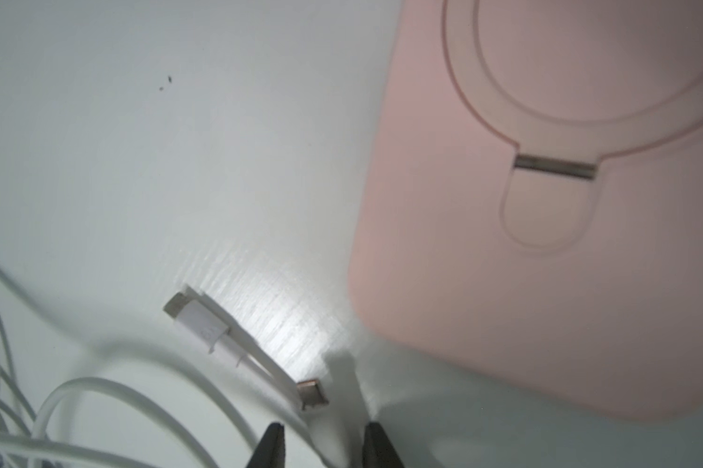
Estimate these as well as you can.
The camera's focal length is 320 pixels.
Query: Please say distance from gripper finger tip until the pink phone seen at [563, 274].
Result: Distance is 75 mm.
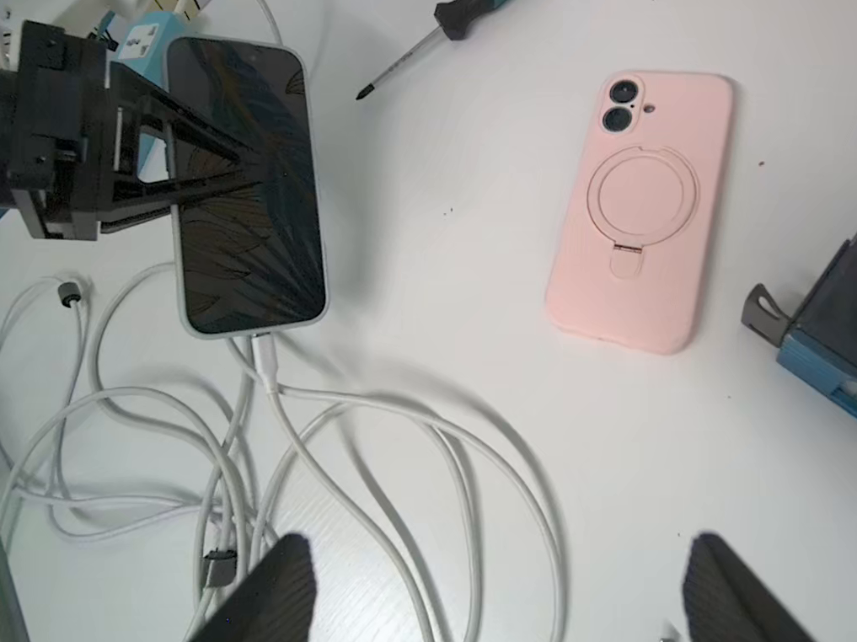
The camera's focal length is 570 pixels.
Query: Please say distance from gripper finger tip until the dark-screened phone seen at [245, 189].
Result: Distance is 270 mm.
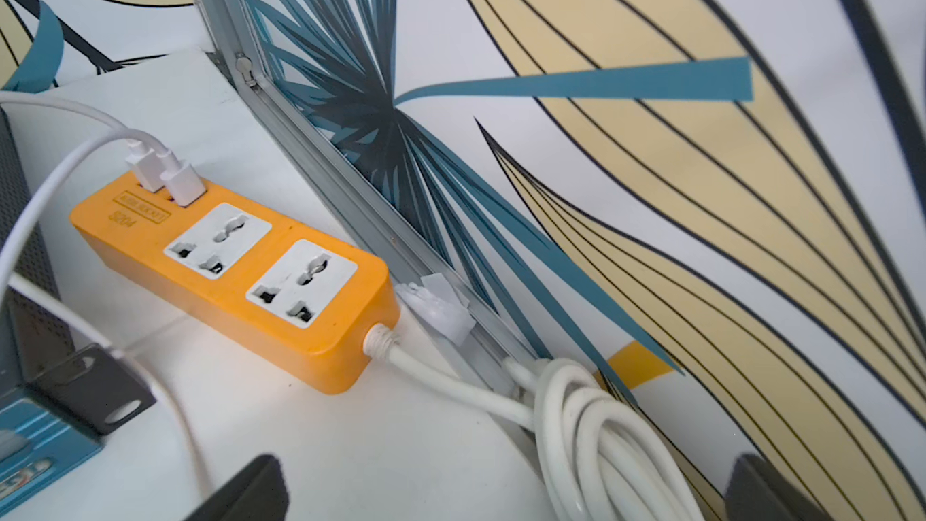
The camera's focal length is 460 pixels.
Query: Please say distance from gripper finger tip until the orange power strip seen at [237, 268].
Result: Distance is 161 mm.
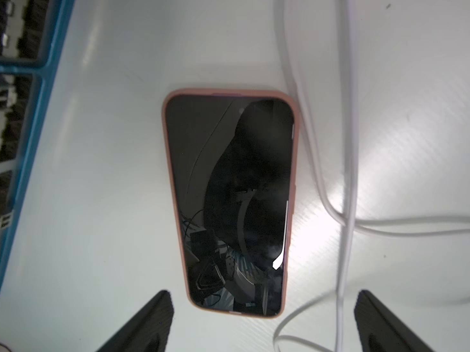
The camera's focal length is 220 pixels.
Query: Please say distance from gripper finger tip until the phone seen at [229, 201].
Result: Distance is 61 mm.
